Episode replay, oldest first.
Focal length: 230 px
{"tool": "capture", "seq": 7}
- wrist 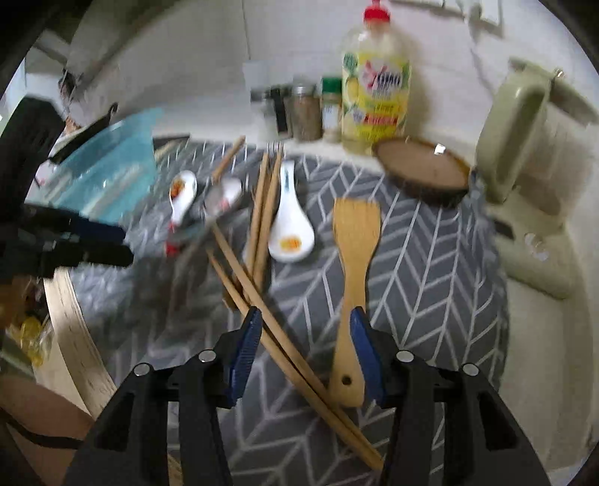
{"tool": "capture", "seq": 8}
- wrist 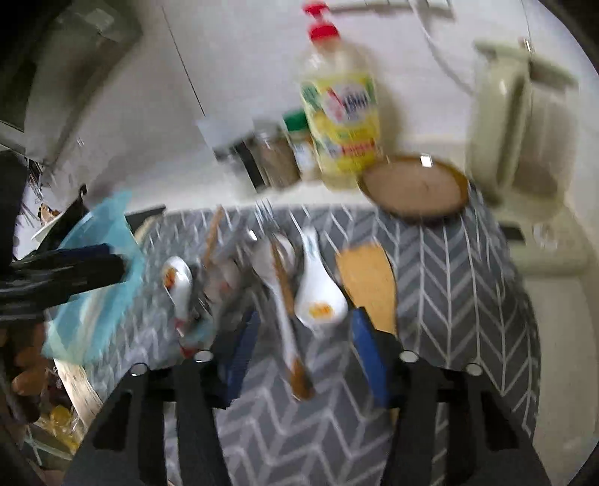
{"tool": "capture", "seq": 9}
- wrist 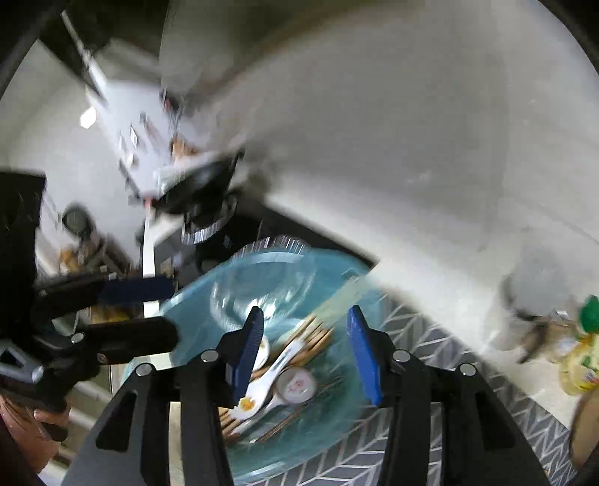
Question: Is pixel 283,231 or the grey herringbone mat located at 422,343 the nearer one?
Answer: the grey herringbone mat located at 422,343

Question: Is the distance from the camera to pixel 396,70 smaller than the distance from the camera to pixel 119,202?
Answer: yes

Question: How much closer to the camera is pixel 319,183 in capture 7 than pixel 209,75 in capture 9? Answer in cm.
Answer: 23.9 centimetres

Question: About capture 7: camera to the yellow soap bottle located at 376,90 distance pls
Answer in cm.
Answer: 22.4 centimetres

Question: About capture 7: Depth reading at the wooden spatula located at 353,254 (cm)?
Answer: 19.9 centimetres

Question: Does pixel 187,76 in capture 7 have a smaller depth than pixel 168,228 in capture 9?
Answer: yes

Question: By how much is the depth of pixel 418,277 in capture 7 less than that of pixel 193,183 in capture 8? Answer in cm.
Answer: 29.7 centimetres

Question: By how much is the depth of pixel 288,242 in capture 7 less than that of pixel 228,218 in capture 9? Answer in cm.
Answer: 47.3 centimetres

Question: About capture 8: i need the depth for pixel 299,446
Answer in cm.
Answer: 12.3 centimetres

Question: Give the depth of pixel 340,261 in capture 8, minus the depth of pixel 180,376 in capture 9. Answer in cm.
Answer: 16.4 centimetres

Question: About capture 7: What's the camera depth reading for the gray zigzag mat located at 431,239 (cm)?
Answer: 20.6 centimetres

